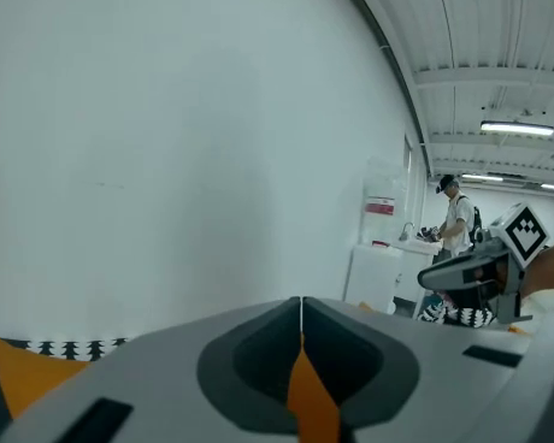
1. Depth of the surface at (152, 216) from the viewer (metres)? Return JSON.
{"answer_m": 0.392}
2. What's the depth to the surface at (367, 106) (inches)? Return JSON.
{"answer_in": 40.8}
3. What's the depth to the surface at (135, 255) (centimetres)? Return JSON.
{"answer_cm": 37.7}
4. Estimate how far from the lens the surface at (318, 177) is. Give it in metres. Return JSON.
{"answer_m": 0.769}
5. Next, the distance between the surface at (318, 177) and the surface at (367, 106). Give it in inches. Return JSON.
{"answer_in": 31.9}
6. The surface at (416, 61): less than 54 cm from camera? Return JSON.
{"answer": false}
